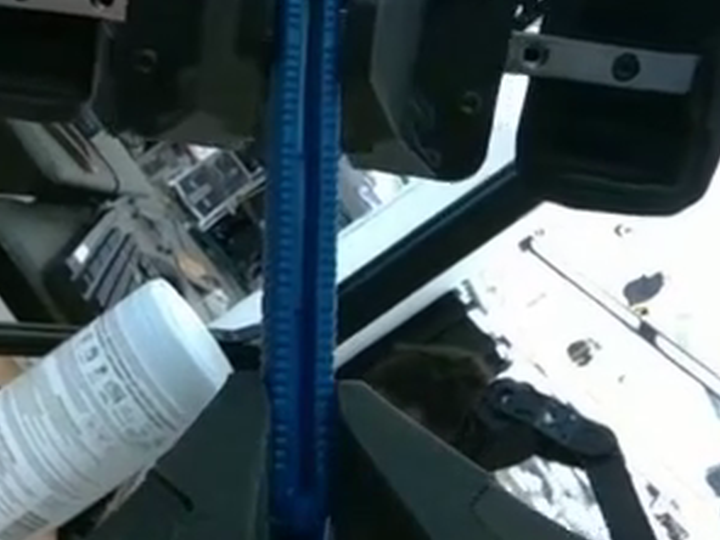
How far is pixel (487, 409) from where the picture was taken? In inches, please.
Roughly 33.6 inches
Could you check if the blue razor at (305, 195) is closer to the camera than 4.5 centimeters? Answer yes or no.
No
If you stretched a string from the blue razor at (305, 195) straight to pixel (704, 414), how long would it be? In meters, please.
Roughly 4.410 meters
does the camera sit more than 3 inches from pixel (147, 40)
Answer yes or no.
Yes
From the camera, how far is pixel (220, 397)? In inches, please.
Roughly 3.8 inches
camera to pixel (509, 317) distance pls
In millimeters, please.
Roughly 5099 millimeters
